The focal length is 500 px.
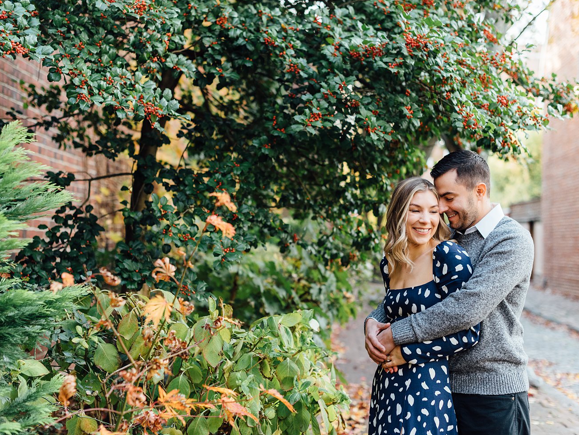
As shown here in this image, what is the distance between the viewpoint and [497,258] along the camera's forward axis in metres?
2.19

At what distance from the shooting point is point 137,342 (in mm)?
2133

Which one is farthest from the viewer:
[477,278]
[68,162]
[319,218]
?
[68,162]

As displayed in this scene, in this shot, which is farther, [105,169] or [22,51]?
[105,169]

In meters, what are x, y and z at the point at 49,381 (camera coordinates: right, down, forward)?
(-0.85, 0.58, 1.76)

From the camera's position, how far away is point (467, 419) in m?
2.25

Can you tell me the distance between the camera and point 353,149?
3.38m

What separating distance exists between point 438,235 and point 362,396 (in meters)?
3.61

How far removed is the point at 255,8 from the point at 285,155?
3.66 ft

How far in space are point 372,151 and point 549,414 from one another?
3.23 metres

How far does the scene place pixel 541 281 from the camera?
1863cm

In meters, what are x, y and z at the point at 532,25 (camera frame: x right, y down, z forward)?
(2.33, -1.85, 4.91)

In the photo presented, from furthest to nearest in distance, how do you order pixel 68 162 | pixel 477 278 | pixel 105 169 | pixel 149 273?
1. pixel 105 169
2. pixel 68 162
3. pixel 149 273
4. pixel 477 278

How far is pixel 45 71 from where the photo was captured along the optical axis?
4604 millimetres

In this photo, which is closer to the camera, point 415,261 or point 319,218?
point 415,261

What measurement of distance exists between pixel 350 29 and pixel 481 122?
1.07 metres

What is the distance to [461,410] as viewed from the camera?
89.4 inches

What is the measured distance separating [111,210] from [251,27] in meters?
4.04

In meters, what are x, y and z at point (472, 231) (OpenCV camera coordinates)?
(0.87, 0.07, 2.43)

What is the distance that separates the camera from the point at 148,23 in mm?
2671

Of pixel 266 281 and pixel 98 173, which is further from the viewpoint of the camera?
pixel 98 173

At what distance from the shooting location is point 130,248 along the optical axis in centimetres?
310

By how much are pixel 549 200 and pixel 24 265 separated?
1657 cm
